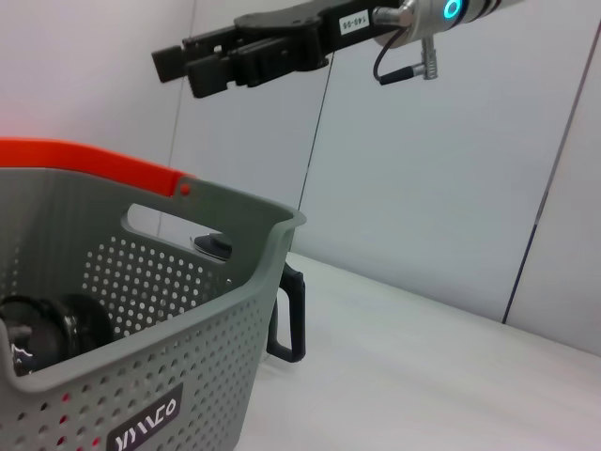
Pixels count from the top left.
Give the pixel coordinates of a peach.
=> Not in frame
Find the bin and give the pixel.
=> (216, 310)
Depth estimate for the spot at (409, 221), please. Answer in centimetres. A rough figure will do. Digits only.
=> 94
